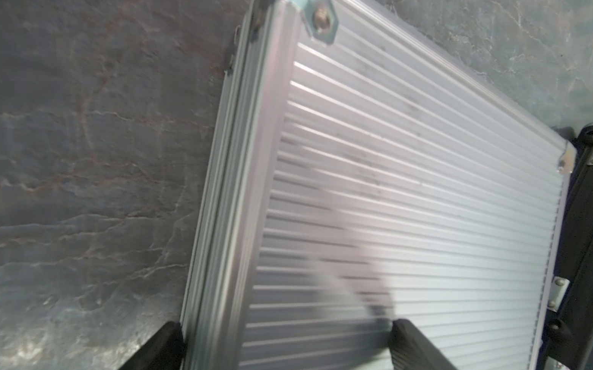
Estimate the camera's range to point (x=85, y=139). 0.097 meters
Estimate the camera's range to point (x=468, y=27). 0.214 meters
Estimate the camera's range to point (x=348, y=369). 0.086 meters
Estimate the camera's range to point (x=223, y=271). 0.066 meters
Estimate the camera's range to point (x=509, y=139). 0.127 meters
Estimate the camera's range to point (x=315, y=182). 0.076 meters
